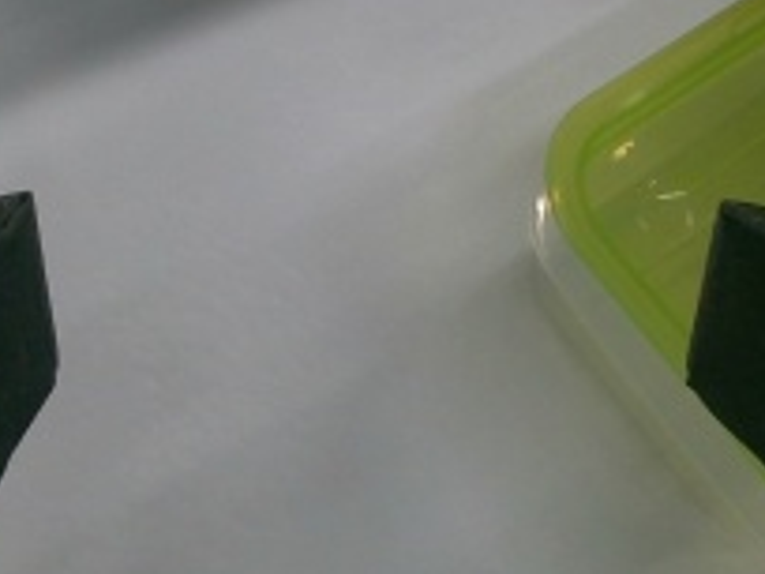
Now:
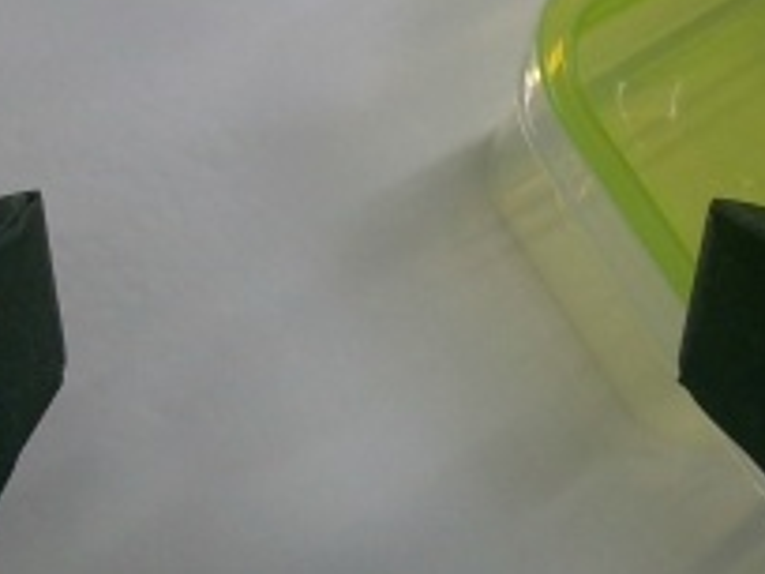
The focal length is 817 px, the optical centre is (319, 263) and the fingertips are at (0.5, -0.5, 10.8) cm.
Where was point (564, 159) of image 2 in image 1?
[581, 281]
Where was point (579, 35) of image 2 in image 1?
[586, 163]
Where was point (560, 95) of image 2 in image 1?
[570, 221]
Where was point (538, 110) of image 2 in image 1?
[550, 235]
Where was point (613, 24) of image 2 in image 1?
[624, 145]
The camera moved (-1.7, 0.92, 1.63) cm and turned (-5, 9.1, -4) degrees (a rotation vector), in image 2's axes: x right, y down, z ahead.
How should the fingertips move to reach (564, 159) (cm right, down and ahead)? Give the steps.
In image 1: (581, 281)
Lens distortion: small
With the camera's turn undone = (581, 281) rotated by (5, -9.1, 4) degrees = (445, 223)
Shift in x = 445 − 564 = -119 px
Pixels from centre = 445 − 319 = 126 px
Depth = (focal length × move right − pixels from centre × move ahead) ÷ shift = (817 × (-1.7) − 126 × 1.63) ÷ (-119) = (-1388.9 − 205.38) ÷ (-119) = -1594.28 ÷ (-119) = 13.4 cm
Right of the camera = (x − centre x) × depth ÷ focal length = (564 − 319) × 13.4 ÷ 817 = 4.0 cm
Down from the camera = (y − centre y) × depth ÷ focal length = (159 − 263) × 13.4 ÷ 817 = -1.7 cm
From the fingertips = (right, down, depth) − fingertips = (4.0, -1.7, 13.4) − (0.5, -0.5, 10.8) = (3.5, -1.2, 2.6) cm
Between the fingers? no
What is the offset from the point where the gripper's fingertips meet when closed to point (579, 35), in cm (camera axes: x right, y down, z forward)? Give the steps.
In image 1: (586, 163)
Lens distortion: small
With the camera's turn undone = (586, 163) rotated by (5, -9.1, 4) degrees = (459, 109)
Shift in x = 459 − 579 = -120 px
Pixels from centre = 459 − 319 = 140 px
Depth = (focal length × move right − pixels from centre × move ahead) ÷ shift = (817 × (-1.7) − 140 × 1.63) ÷ (-120) = (-1388.9 − 228.2) ÷ (-120) = -1617.1 ÷ (-120) = 13.5 cm
Right of the camera = (x − centre x) × depth ÷ focal length = (579 − 319) × 13.5 ÷ 817 = 4.3 cm
Down from the camera = (y − centre y) × depth ÷ focal length = (35 − 263) × 13.5 ÷ 817 = -3.8 cm
From the fingertips = (right, down, depth) − fingertips = (4.3, -3.8, 13.5) − (0.5, -0.5, 10.8) = (3.8, -3.3, 2.7) cm
Between the fingers? no
